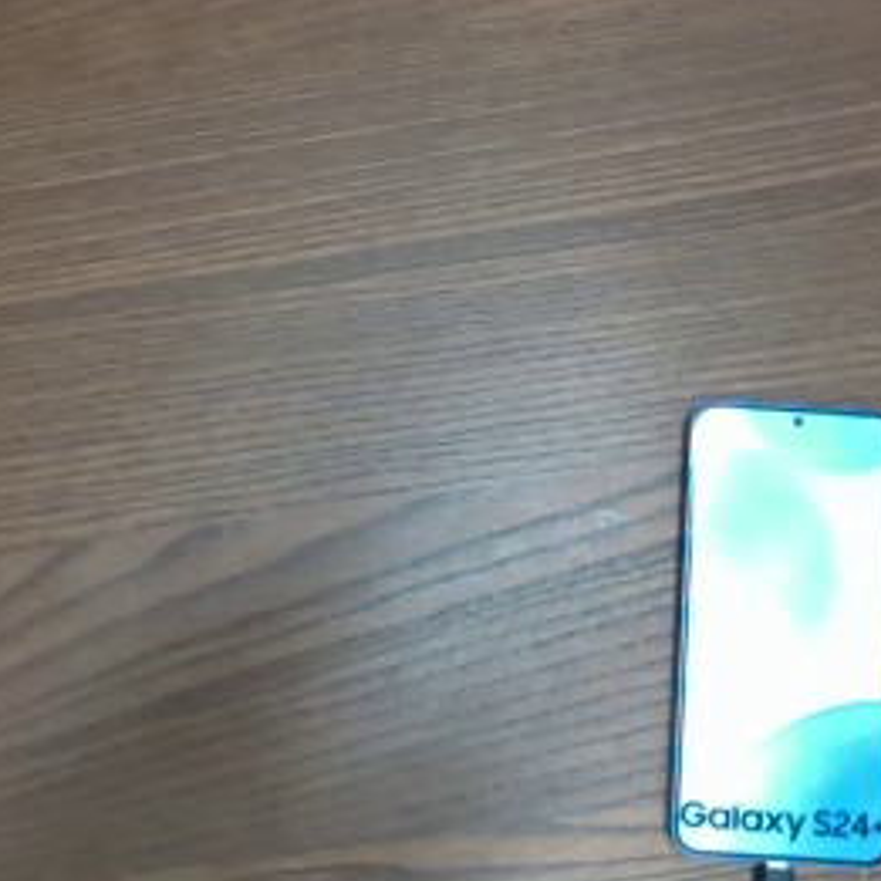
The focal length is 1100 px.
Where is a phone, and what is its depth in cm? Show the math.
Pixel: (798, 470)
Edges: (781, 858), (793, 406)
Size in the image = sqrt((793 - 781)^2 + (858 - 406)^2) = 452 px
Actual size ≈ 15.8 cm
Distance = focal length * actual size / size in the image = 1100 * 15.8 / 452 = 38.5 cm
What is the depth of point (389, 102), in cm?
40.8
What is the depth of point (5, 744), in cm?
38.8
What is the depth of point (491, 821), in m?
0.384
